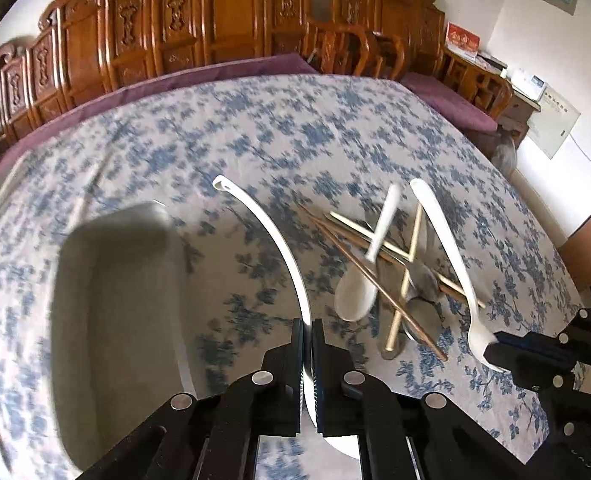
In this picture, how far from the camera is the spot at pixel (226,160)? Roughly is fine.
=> Around 32 cm.
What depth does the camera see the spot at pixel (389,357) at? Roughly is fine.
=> I'd estimate 19 cm.
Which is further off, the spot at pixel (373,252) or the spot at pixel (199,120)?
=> I think the spot at pixel (199,120).
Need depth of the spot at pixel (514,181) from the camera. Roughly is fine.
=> Maybe 131 cm.
